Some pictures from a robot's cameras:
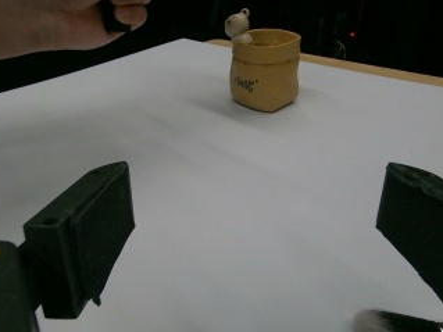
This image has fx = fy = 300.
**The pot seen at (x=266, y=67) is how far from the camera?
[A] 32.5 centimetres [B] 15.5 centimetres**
[A]

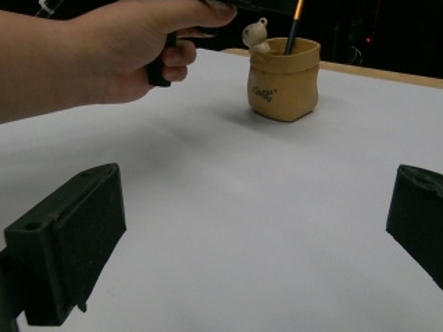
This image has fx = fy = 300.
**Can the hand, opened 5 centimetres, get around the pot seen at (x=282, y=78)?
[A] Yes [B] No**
[B]

